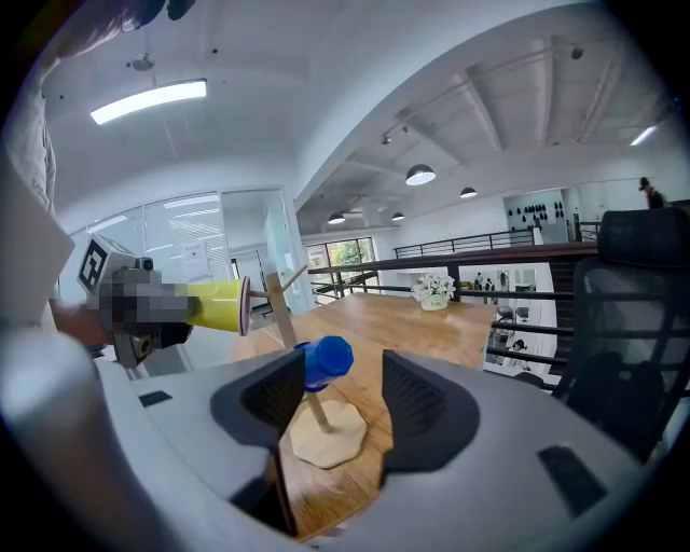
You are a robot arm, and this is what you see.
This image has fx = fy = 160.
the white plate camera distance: can't see any white plate
pixel of the blue cup: (325,361)
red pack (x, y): no red pack in view
